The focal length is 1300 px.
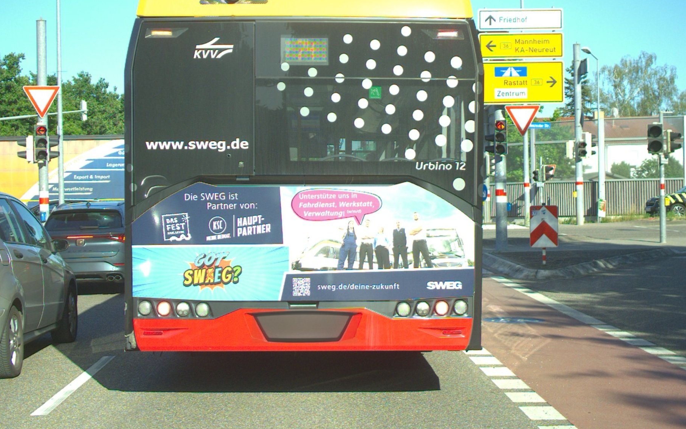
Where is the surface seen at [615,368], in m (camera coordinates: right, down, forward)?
(2.39, 1.34, 11.42)

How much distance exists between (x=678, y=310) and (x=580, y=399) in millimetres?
7832

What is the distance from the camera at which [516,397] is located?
9.76 m

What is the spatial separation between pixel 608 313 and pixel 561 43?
15.1 meters

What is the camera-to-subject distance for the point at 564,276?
901 inches

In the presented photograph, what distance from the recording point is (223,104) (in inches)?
353

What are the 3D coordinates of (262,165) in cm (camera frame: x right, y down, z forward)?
(-56, -34, 904)

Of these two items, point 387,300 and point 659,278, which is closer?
point 387,300

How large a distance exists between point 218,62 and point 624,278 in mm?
15282

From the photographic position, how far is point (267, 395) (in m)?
9.80

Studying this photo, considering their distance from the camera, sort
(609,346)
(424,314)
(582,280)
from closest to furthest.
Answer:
(424,314) < (609,346) < (582,280)

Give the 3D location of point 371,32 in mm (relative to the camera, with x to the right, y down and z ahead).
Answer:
(193, -1250, 8980)

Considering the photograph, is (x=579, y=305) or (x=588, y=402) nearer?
(x=588, y=402)

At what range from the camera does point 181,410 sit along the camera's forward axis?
923 cm

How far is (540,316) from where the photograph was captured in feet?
52.9

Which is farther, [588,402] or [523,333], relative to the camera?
[523,333]

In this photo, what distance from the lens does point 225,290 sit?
29.6ft

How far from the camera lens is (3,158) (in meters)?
50.7

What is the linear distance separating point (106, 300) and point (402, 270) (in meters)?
10.3

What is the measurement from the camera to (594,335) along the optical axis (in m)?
14.1

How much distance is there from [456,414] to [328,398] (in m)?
1.18

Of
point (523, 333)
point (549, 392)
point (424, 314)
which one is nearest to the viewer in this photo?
point (424, 314)

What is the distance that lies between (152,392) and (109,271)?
31.5ft
